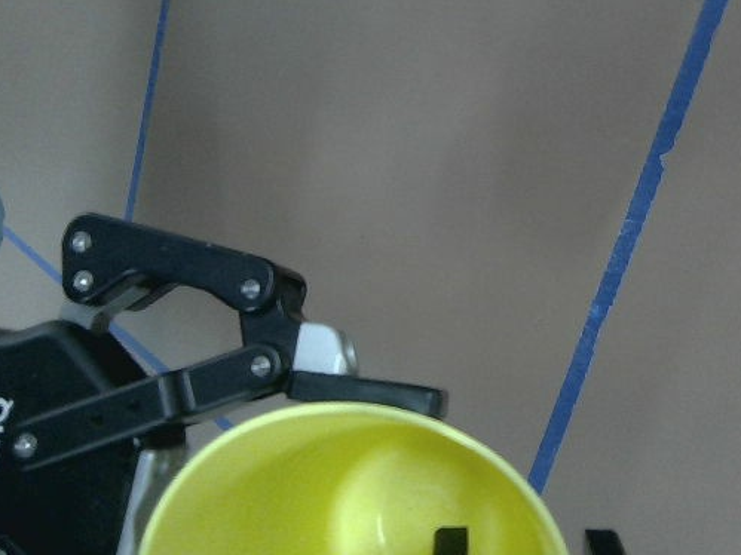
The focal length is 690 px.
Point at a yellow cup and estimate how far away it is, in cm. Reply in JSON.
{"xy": [309, 480], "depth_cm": 18.9}
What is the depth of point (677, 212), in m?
0.32
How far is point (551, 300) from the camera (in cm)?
35.6
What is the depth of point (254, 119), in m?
0.48
